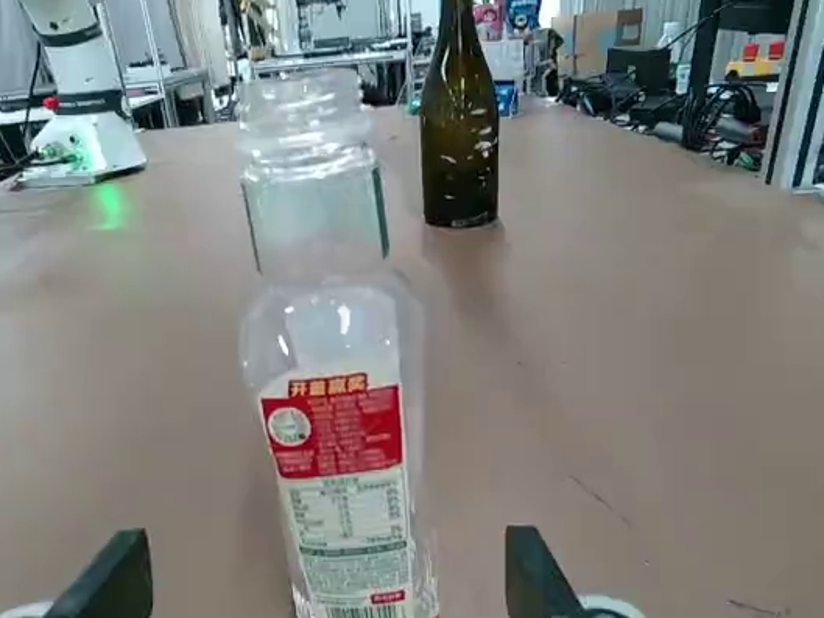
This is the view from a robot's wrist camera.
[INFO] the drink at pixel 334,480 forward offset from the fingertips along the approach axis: 1.2 inches.
